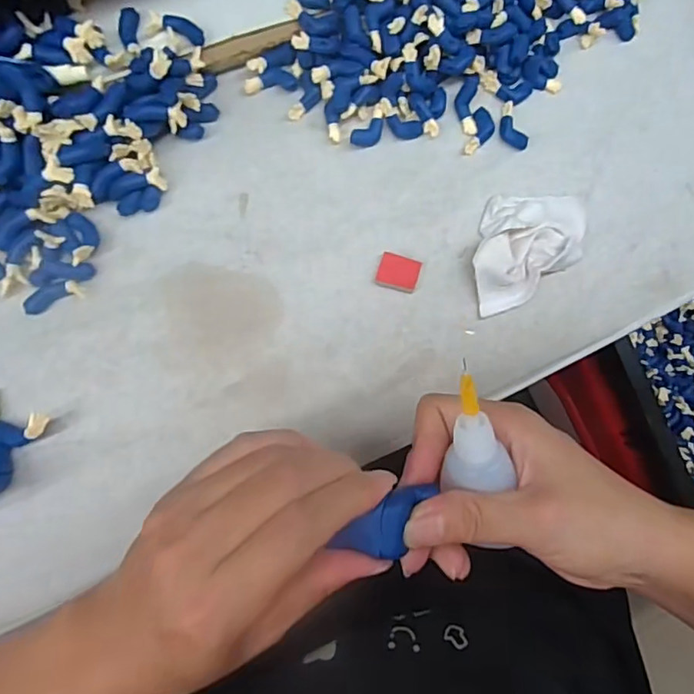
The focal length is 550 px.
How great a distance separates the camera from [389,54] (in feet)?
0.939

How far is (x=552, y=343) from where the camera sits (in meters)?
0.297

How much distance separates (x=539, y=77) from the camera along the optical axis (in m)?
0.296

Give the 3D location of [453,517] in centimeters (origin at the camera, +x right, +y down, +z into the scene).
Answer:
(4.2, 6.3, 20.5)

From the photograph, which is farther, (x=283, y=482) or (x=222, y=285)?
(x=222, y=285)

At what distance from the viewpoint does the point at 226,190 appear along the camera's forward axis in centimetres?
30.7

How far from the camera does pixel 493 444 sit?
0.209 metres

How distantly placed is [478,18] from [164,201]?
0.650 feet

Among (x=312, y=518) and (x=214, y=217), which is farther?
(x=214, y=217)

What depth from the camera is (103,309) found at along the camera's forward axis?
0.306 meters

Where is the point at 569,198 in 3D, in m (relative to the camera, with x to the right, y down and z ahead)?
(0.133, -0.087, 0.299)

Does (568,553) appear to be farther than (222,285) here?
No

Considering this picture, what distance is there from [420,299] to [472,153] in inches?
3.57

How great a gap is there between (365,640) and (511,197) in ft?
0.809

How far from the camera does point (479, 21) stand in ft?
0.917

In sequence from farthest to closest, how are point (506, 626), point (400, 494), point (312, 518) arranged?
point (506, 626)
point (400, 494)
point (312, 518)

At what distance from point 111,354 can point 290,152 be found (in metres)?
0.143

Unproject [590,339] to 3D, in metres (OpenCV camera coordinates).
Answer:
(0.142, -0.005, 0.297)

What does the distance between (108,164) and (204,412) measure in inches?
5.34

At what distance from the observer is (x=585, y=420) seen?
0.580 metres

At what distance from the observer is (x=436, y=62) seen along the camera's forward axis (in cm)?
28.7

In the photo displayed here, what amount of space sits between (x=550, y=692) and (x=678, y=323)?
406mm

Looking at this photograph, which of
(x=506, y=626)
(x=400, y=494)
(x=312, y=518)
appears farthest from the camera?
(x=506, y=626)
